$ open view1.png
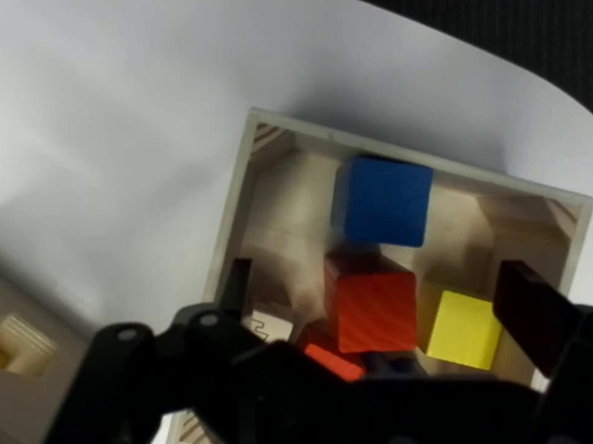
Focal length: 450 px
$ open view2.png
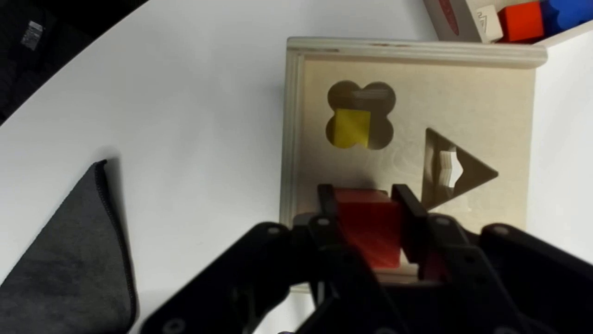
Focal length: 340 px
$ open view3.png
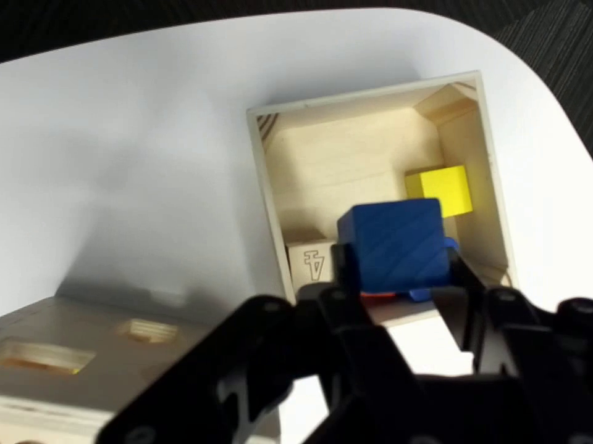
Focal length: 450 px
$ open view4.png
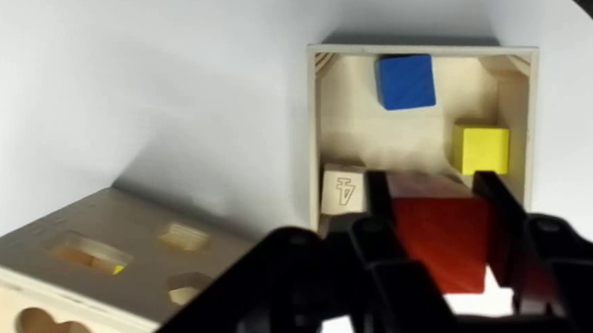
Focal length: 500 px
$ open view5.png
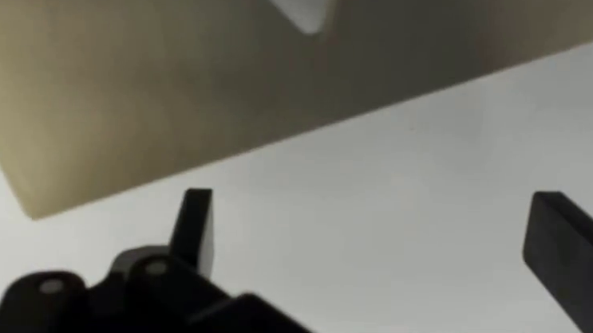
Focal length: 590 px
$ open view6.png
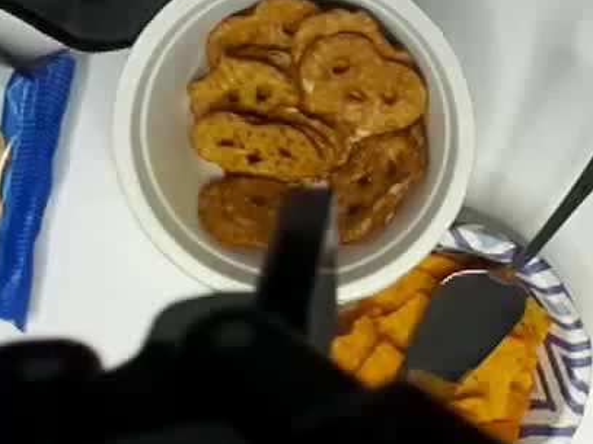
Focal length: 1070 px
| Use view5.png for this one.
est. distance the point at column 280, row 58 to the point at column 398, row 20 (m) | 0.024 |
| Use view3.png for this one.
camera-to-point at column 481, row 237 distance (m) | 0.278 |
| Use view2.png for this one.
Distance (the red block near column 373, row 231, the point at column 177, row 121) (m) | 0.245 |
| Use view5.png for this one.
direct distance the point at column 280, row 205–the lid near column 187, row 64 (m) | 0.170 |
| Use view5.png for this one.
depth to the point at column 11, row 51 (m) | 0.101 |
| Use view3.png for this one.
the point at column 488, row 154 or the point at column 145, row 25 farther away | point at column 145, row 25 |
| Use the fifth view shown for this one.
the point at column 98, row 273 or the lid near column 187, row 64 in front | lid near column 187, row 64 |
